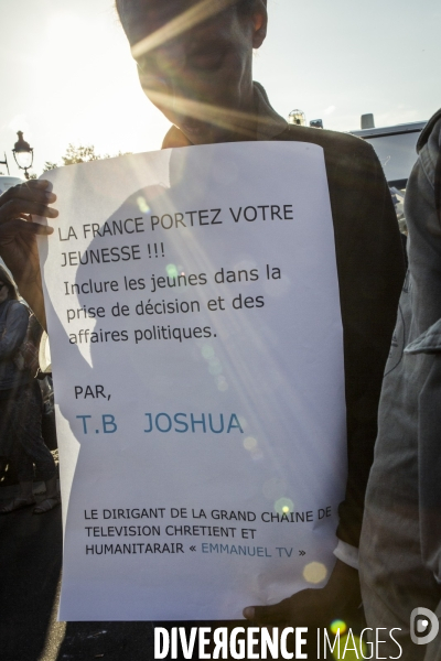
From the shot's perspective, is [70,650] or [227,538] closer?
[227,538]

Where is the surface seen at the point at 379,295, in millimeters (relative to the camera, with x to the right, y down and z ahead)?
(321, -70, 1130)

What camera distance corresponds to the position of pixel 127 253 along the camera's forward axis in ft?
3.95

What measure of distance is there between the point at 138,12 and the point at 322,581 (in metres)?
1.23

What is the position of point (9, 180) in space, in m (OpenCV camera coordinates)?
(-4.71, -3.35, 12.49)

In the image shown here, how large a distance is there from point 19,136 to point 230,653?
11.8m

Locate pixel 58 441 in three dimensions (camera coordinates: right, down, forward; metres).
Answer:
(-0.36, 0.25, 1.27)

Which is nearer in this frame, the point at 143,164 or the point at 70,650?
the point at 143,164

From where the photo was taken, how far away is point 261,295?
112 cm

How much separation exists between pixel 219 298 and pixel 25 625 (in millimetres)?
2931

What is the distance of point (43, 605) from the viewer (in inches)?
134

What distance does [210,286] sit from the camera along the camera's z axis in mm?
1148

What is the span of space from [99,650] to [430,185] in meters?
3.02

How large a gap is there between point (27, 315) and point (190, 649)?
3946mm

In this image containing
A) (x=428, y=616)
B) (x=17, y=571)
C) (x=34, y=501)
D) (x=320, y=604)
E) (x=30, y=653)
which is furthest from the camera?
(x=34, y=501)

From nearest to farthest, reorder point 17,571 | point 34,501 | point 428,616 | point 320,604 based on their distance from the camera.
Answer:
point 428,616, point 320,604, point 17,571, point 34,501

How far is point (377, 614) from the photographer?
903 millimetres

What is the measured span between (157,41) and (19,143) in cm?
1121

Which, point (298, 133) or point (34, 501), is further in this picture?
point (34, 501)

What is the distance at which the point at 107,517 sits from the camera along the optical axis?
1.25 meters

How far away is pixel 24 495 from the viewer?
5016 millimetres

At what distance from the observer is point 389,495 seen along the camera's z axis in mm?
869

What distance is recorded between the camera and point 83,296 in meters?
1.23
